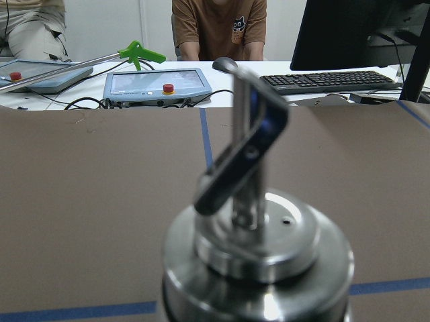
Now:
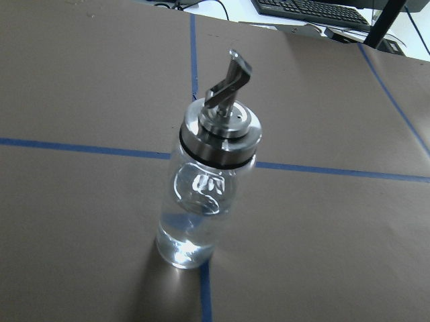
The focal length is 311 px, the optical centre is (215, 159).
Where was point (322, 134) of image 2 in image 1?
[400, 222]
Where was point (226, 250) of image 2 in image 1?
out of view
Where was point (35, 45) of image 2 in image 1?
[22, 177]
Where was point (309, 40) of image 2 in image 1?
[338, 109]
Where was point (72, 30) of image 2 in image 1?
[69, 151]
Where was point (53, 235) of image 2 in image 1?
out of view
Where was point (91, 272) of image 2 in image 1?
out of view
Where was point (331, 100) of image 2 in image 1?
[392, 172]
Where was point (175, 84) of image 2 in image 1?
[189, 191]
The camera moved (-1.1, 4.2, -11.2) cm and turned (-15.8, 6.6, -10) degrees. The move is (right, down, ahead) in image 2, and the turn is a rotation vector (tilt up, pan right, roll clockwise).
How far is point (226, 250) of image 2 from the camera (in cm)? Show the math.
Match in image 1: out of view, so can't triangulate
Depth by eye: about 32.2 cm
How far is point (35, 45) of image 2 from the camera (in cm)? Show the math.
Match in image 1: (22, 177)
Lens distortion: small
With the camera's turn undone = (22, 177) rotated by (15.8, -6.6, 10) degrees = (-33, 46)
Disparity in x = -33 - 35 = -68 px
Pixels from centre = -33 - 215 = -248 px
Depth = (focal length * move right - pixels from centre * move ahead) / disparity = (311 * (-1.1) - (-248) * (-11.2)) / (-68) = (-342.1 - 2777.6) / (-68) = -3119.7 / (-68) = 45.9 cm
